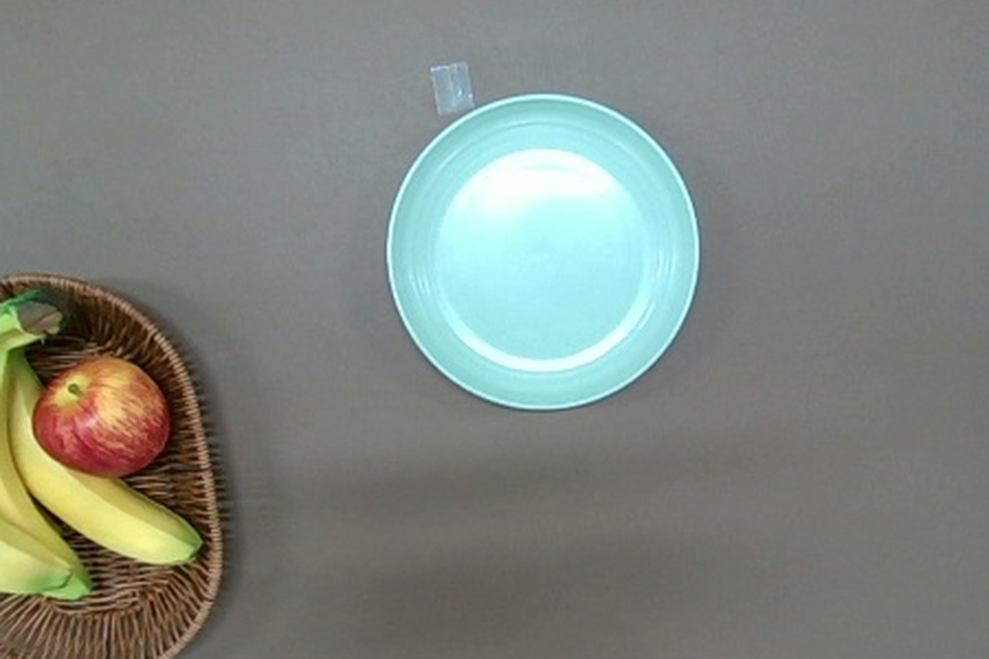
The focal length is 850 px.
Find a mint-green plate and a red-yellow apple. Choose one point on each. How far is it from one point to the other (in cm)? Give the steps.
Mint-green plate: pixel (541, 231), depth ≈ 55.9 cm
Red-yellow apple: pixel (102, 418), depth ≈ 52.3 cm
Gap in the image plane ≈ 29.9 cm
Depth gap = 55.9 − 52.3 = 3.6 cm
Total distance = √(gap in the image plane² + depth gap²) = √(29.9² + 3.6²) = 30.1 cm
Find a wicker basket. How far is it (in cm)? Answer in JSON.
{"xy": [146, 611], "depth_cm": 59.7}
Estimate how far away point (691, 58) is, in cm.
54.6
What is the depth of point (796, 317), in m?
0.57
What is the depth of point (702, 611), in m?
0.60
